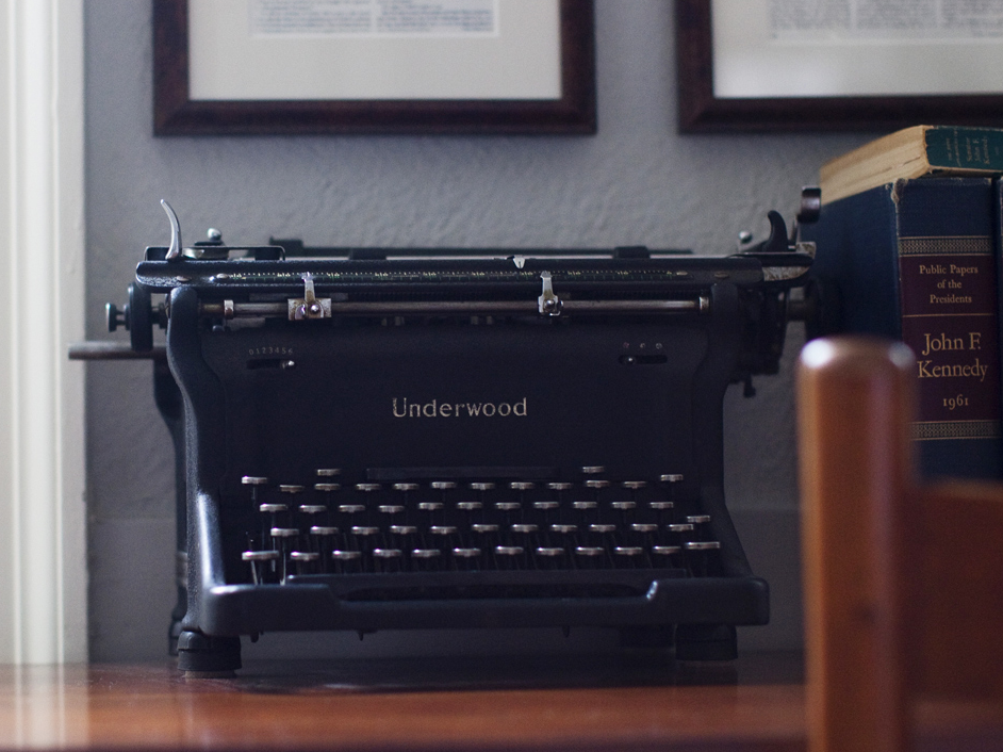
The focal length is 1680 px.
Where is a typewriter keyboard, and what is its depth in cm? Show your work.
Position in the image: (466, 525)
Edges: (226, 529), (707, 521)
Span in the image = sqrt((707 - 226)^2 + (529 - 521)^2) = 481 px
Physical span: about 25.9 cm
Distance = focal length * physical span / span in the image = 1680 * 25.9 / 481 = 90.5 cm
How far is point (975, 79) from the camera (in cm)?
111.8
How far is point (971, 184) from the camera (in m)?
0.959
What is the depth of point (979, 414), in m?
0.956
